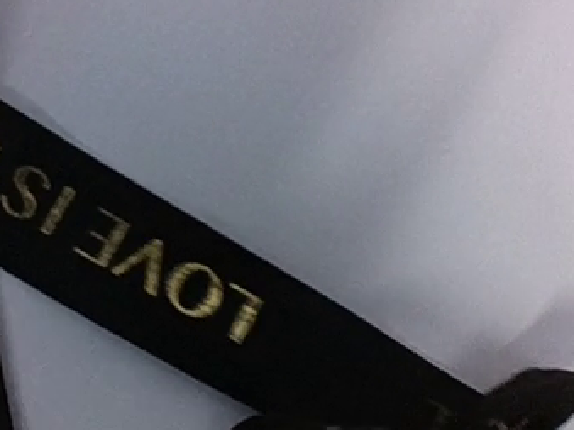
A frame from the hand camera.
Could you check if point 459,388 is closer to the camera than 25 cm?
Yes
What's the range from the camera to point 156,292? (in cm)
9.8 cm
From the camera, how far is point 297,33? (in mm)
111 mm
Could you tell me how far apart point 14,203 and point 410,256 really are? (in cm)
7.7 cm
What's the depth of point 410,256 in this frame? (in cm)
11.8 cm
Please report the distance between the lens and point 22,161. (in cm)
9.1 cm
